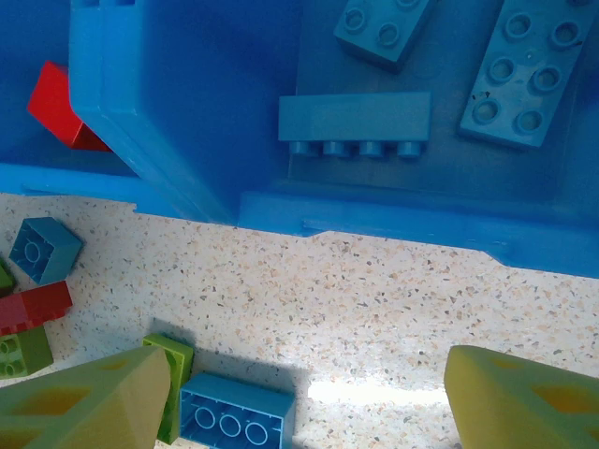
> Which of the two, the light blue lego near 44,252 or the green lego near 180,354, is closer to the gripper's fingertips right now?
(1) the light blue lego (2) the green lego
(2)
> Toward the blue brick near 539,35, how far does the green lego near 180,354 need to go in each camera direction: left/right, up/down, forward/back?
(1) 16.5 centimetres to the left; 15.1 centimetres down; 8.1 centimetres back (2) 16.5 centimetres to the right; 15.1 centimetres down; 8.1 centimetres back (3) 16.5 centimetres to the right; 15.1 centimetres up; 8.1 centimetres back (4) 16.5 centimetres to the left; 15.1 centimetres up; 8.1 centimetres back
(3)
